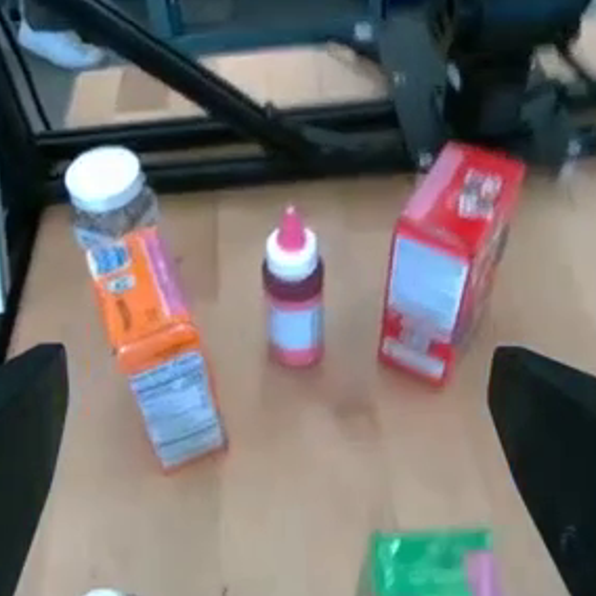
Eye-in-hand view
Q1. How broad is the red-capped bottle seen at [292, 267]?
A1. roughly 3.1 cm

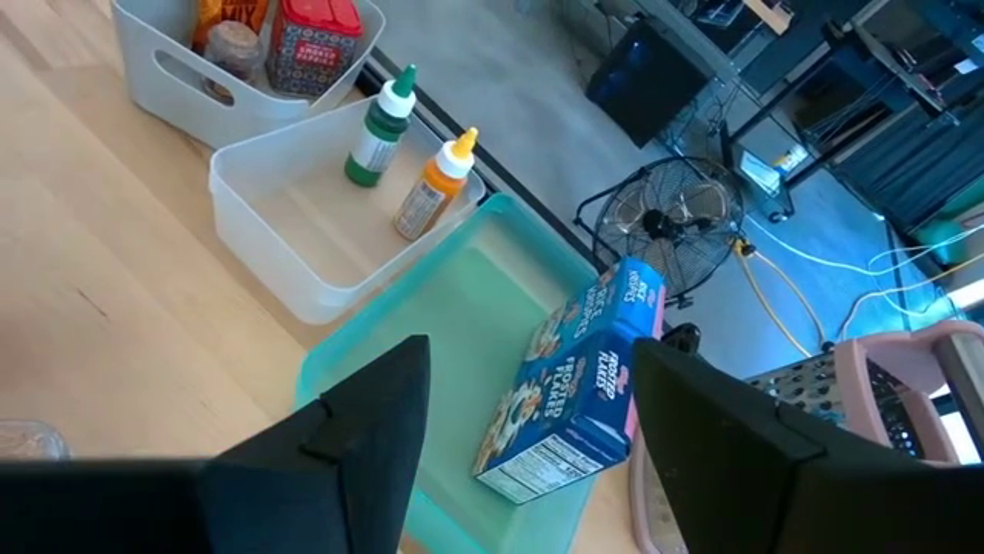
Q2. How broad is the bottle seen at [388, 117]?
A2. roughly 3.2 cm

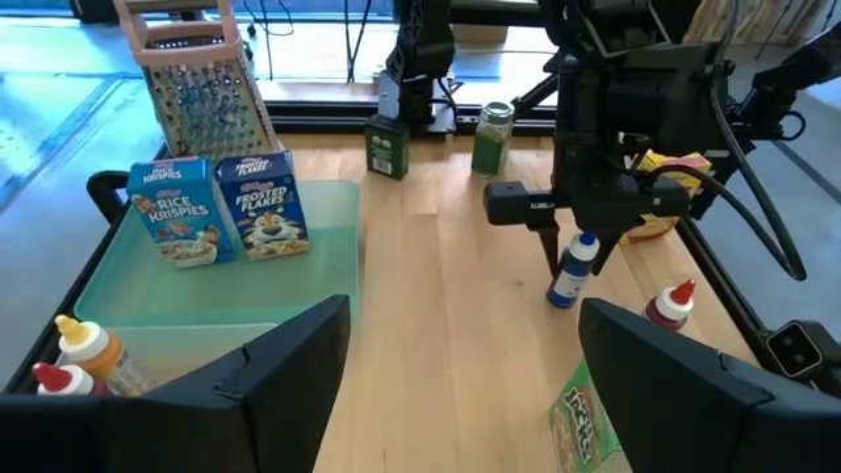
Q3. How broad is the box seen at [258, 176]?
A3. roughly 7.3 cm

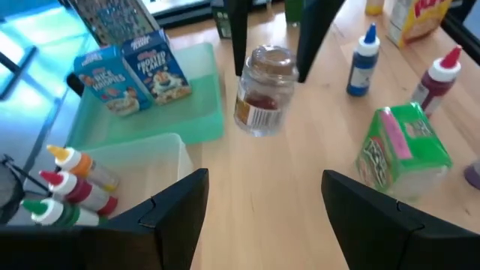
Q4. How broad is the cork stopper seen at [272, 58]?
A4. roughly 2.9 cm

